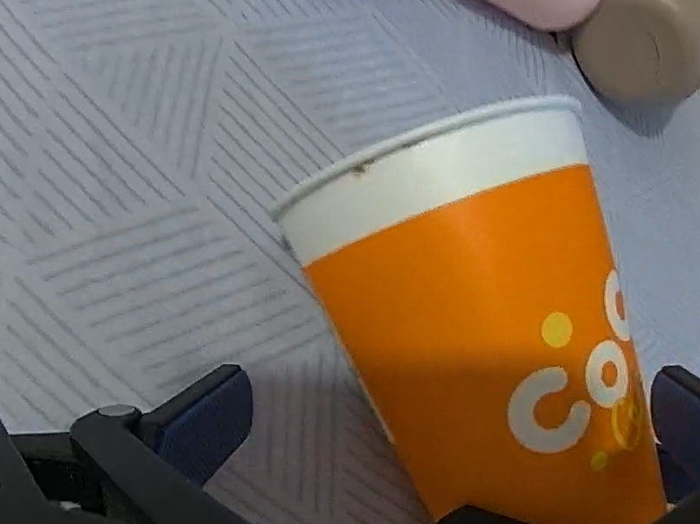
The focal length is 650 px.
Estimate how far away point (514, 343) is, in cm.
13.6
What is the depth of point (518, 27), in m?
0.312
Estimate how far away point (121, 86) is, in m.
0.177
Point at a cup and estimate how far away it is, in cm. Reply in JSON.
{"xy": [482, 311], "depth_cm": 13.4}
